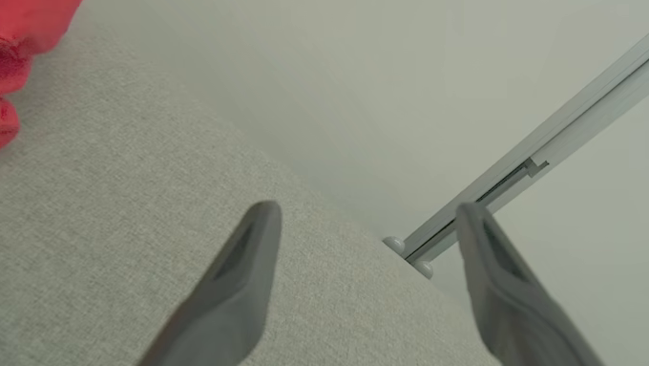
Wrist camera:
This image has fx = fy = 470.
**Question:** Roughly how far is the spot at pixel column 366, row 86 from the spot at pixel column 557, row 277 in the actual scene?
**Answer:** Measured in 3D, the distance from the spot at pixel column 366, row 86 to the spot at pixel column 557, row 277 is 46.3 cm.

**Question:** Roughly how far is the spot at pixel column 121, row 209 from the spot at pixel column 77, row 89 in the actual scene?
**Answer:** Measured in 3D, the distance from the spot at pixel column 121, row 209 to the spot at pixel column 77, row 89 is 10.3 cm.

**Question:** Roughly how far is the spot at pixel column 493, row 40 from the spot at pixel column 101, row 330 in the actual scene?
**Answer:** Measured in 3D, the distance from the spot at pixel column 493, row 40 to the spot at pixel column 101, row 330 is 58.5 cm.

**Question:** Camera distance of the spot at pixel column 493, row 40?
**Answer:** The camera sees the spot at pixel column 493, row 40 at a depth of 62.4 cm.

